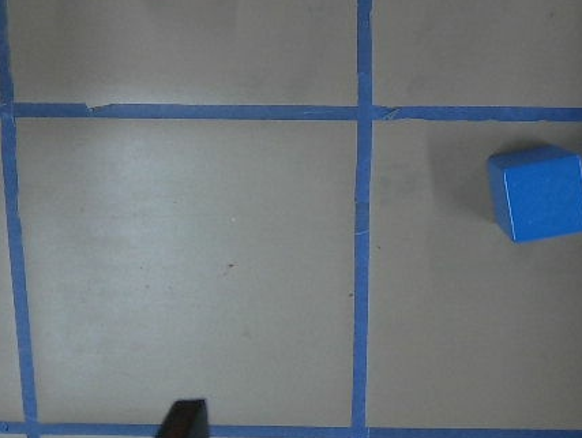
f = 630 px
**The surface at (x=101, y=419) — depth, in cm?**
50.2 cm.

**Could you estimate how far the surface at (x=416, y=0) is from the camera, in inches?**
16.1 in.

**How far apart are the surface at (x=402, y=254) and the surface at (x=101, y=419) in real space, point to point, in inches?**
10.2 in.

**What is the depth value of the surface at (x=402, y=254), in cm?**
45.0 cm.

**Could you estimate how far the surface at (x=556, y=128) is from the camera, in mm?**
419 mm.

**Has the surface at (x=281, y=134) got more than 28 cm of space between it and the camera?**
Yes.

